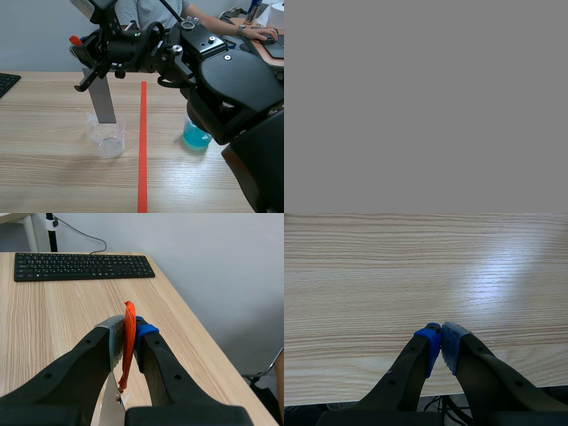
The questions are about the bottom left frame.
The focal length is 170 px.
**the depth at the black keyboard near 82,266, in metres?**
0.534 m

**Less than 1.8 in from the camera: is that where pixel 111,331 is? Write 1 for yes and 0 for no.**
0

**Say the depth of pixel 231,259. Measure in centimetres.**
62.0 cm

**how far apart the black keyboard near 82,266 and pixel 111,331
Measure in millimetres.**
495 mm

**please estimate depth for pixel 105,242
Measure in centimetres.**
73.3 cm

